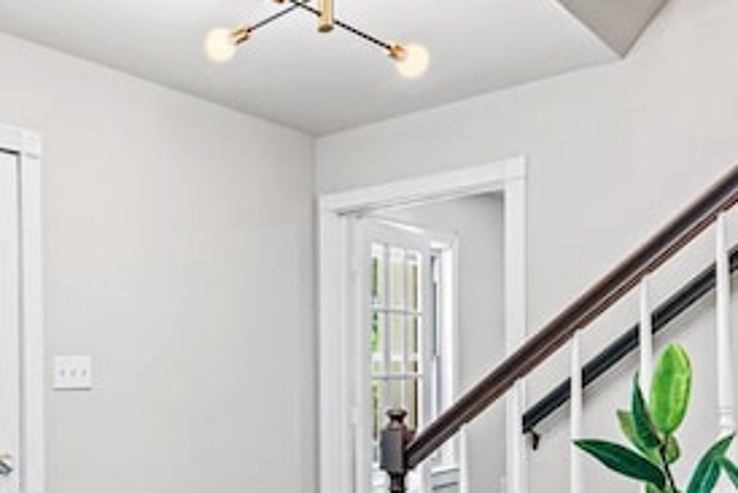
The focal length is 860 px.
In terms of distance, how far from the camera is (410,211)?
4983 millimetres

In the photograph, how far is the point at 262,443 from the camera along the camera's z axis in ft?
12.2

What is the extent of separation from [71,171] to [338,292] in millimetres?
1503

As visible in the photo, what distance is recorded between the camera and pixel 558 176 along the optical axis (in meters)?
3.56

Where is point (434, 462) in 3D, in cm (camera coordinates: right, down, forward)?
(38, 129, 514)

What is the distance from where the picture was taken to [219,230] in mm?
3605

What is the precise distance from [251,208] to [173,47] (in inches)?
37.5

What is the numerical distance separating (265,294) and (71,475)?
1.31 meters

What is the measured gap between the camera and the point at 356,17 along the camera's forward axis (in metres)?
2.92

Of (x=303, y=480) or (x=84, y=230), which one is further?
(x=303, y=480)

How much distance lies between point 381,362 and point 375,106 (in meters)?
1.34

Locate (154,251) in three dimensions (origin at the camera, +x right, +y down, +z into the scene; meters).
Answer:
(-0.83, 0.02, 3.27)

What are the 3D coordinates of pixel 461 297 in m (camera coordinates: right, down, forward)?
(0.53, 0.33, 5.45)

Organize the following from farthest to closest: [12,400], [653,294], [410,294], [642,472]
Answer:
1. [410,294]
2. [653,294]
3. [12,400]
4. [642,472]

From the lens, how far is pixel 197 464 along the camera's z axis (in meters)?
3.36

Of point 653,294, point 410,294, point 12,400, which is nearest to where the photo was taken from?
point 12,400

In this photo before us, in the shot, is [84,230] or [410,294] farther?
[410,294]

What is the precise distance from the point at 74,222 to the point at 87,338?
41 cm

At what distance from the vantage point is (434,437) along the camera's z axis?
8.63 feet

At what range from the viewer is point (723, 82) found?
329 centimetres

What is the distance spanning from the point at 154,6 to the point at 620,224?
6.02ft

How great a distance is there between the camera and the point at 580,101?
3548mm

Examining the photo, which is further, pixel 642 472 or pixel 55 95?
pixel 55 95
